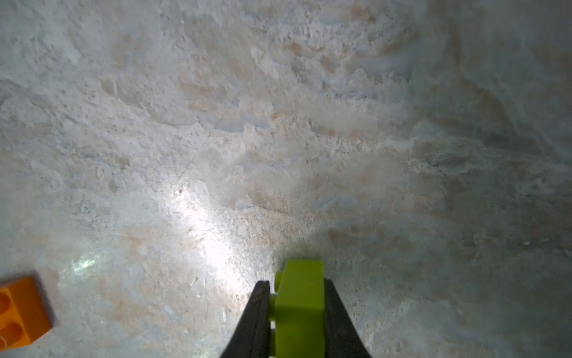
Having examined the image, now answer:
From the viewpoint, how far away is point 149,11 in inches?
3.49

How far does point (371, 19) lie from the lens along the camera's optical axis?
3.47 inches

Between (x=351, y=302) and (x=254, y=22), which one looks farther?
(x=351, y=302)

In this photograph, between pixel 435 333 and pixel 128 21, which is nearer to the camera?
pixel 128 21

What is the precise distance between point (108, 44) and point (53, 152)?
5.7 centimetres

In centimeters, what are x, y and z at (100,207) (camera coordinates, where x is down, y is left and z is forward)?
(1.4, 9.8, 10.3)

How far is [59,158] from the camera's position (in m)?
0.099

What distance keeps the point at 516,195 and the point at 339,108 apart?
0.321 feet

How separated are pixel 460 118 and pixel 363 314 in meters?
0.105

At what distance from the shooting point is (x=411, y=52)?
0.090m

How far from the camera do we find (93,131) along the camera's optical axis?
0.319 feet

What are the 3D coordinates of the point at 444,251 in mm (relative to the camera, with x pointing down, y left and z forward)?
(36, -80, 105)

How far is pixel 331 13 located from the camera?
8.8 centimetres

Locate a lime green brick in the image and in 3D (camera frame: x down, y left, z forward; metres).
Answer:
[299, 309], at (0.045, -0.003, 0.074)

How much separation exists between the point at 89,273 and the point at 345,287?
139mm

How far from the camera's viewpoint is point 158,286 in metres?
0.109

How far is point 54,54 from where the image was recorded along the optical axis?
9.2cm
